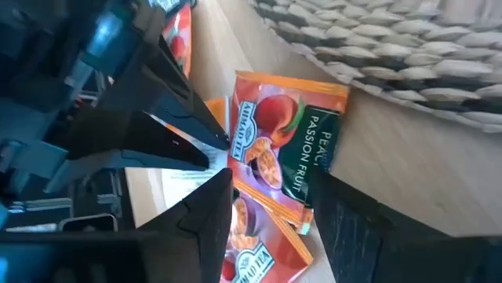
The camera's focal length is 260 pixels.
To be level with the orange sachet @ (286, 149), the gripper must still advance 0.013 m.
